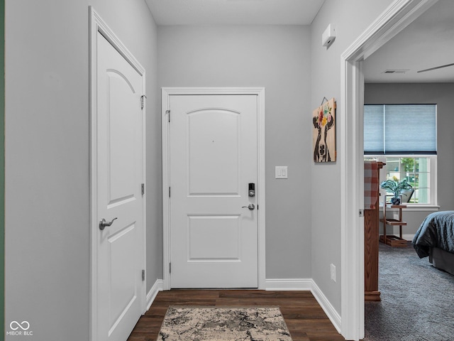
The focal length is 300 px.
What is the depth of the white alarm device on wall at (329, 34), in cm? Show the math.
Endpoints: (334, 26), (322, 46)
Physical span: about 18.8 cm
Span in pixels = sqrt((334 - 322)^2 + (46 - 26)^2) = 23 px
Distance from the camera = focal length * physical span / span in pixels = 300 * 18.8 / 23 = 245.2 cm
